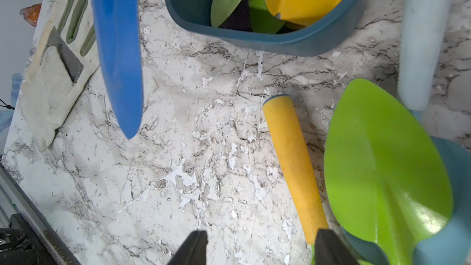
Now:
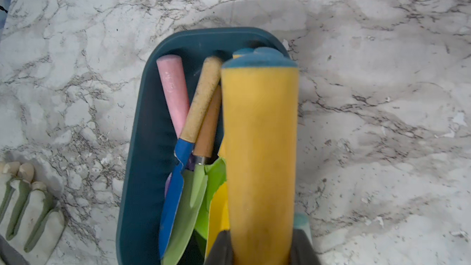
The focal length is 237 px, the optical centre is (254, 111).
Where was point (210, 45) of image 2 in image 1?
out of view
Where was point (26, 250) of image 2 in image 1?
[82, 53]
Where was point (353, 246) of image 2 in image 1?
out of view
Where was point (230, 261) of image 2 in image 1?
on the gripper
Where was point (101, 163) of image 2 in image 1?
out of view
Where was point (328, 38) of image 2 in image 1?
out of view
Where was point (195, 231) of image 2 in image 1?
[252, 7]
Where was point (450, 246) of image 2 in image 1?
out of view
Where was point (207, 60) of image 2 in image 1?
out of view
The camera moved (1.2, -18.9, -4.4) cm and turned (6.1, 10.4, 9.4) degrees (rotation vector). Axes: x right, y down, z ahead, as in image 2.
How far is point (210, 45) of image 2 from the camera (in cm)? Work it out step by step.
Match in image 1: out of view, so can't triangulate
Depth ≈ 25.0 cm
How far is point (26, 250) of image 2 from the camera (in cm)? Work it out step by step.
Match in image 1: (82, 53)
Lens distortion: small, but non-square pixels can throw off triangulation
Depth ≈ 34.9 cm
